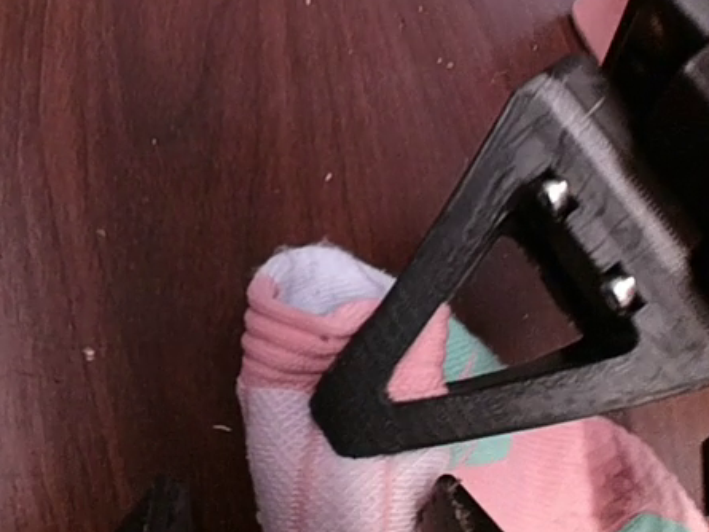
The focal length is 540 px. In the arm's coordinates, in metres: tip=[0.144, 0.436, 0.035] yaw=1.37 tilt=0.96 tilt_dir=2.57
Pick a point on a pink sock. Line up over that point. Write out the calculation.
Pink sock: pixel (579, 492)
Spot straight below the gripper: (279, 500)
Gap right in the picture ≈ 0.103 m
Gap up in the picture ≈ -0.010 m
Picture right, in the arm's axes = (cos(yaw), sin(yaw)) = (cos(1.37), sin(1.37)) = (0.199, 0.980)
Picture up, in the arm's axes = (-sin(yaw), cos(yaw)) = (-0.980, 0.199)
Move = gap right * picture right + gap up * picture up = 0.103 * (0.199, 0.980) + (-0.010) * (-0.980, 0.199) = (0.030, 0.099) m
Target = tip + move = (0.144, 0.436) + (0.030, 0.099) = (0.174, 0.535) m
Length of the move = sqrt(0.030^2 + 0.099^2) = 0.103 m
Lined up to begin with (within 0.02 m)? 0.103 >= 0.02, so no
